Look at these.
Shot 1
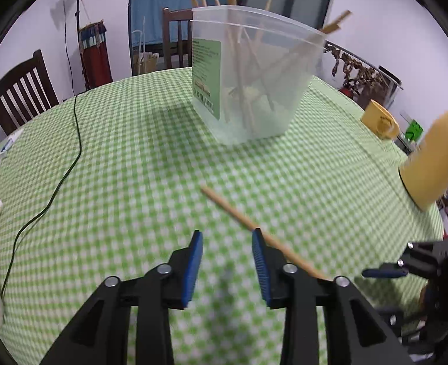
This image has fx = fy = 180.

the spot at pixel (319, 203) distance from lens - 20.2 cm
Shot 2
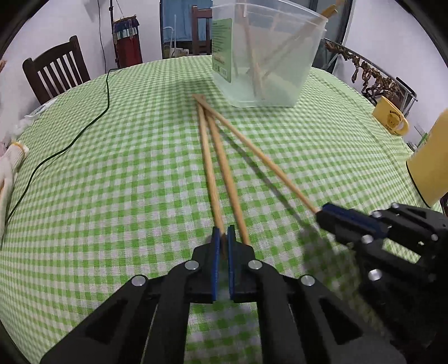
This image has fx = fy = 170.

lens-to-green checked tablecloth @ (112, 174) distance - 15.6 cm
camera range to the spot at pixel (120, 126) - 20.0 cm
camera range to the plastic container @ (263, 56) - 17.1 cm
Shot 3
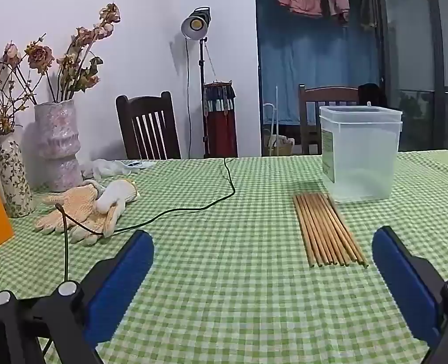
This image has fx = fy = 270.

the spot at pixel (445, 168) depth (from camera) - 56.1 cm
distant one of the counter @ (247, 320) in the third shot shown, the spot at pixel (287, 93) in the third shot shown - the spot at pixel (287, 93) in the third shot shown
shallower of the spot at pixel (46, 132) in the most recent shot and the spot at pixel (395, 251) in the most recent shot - the spot at pixel (395, 251) in the most recent shot
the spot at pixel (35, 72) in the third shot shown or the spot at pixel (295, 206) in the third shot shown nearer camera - the spot at pixel (295, 206) in the third shot shown
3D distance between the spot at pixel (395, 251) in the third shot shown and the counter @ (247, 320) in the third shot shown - 20.8 cm
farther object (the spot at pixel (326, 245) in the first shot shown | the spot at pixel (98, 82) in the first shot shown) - the spot at pixel (98, 82) in the first shot shown
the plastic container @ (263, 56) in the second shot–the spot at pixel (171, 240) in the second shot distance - 23.8 cm
